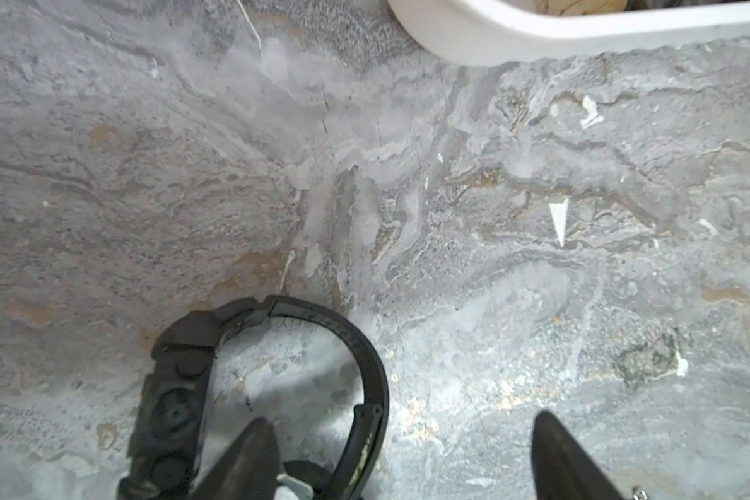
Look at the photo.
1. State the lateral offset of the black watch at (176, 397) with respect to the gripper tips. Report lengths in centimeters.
6.0 cm to the left
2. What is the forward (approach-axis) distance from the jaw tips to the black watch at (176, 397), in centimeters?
1.5 cm
